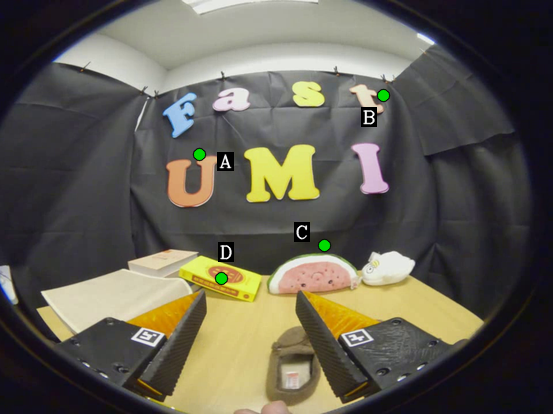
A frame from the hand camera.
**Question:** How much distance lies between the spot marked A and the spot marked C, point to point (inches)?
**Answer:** 34.4 in

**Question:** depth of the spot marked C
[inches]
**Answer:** 34.1 in

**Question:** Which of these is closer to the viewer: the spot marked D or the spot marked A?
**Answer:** the spot marked D

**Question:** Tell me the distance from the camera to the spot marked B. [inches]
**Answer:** 33.7 in

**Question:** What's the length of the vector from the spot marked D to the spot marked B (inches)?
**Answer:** 59.2 in

